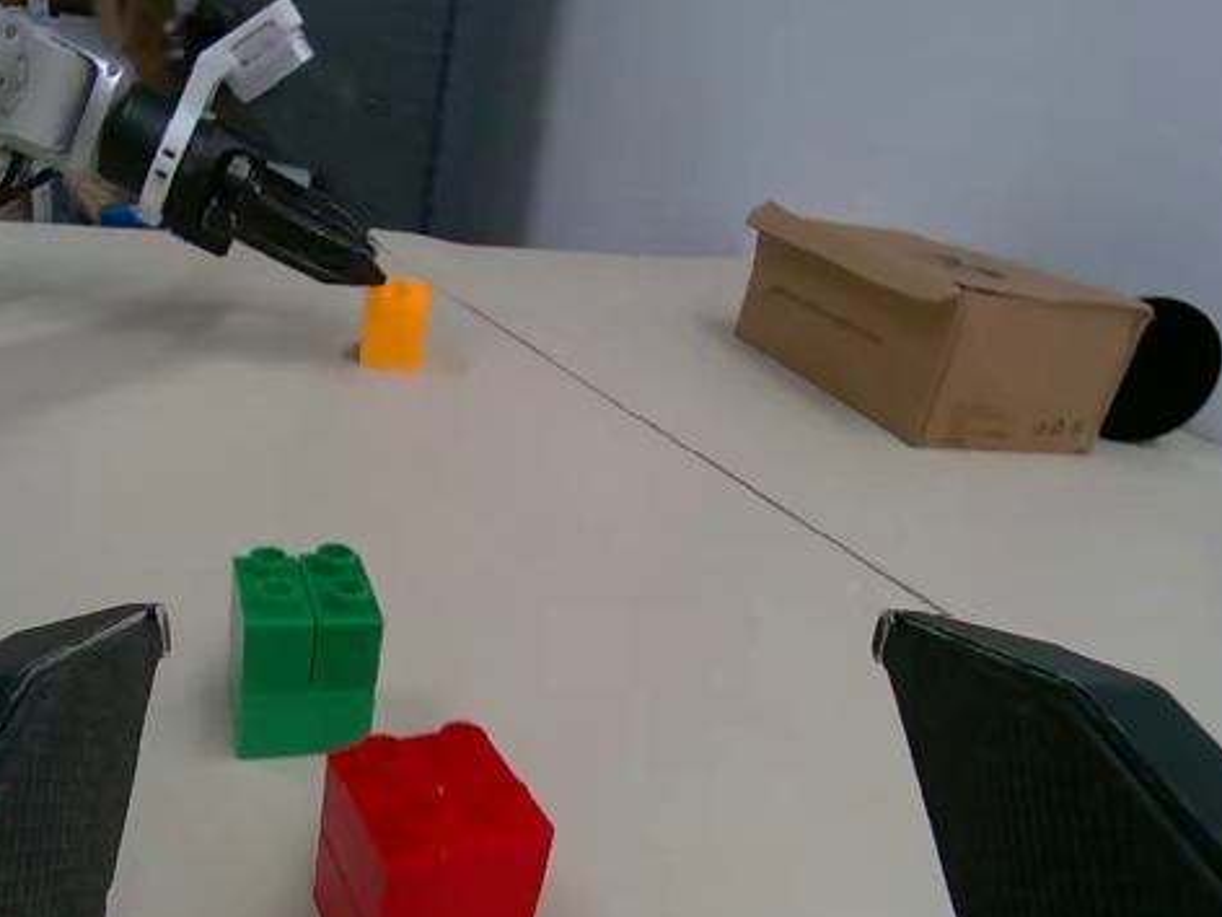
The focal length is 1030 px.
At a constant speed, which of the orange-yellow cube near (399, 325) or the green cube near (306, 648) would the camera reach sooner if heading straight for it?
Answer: the green cube
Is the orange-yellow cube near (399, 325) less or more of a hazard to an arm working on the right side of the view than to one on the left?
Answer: less
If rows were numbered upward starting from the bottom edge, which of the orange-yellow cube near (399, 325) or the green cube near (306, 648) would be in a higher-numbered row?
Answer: the orange-yellow cube
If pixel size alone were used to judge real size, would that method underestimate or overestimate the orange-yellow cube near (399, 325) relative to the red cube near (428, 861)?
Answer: underestimate
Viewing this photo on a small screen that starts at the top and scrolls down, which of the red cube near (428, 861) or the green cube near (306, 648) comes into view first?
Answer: the green cube
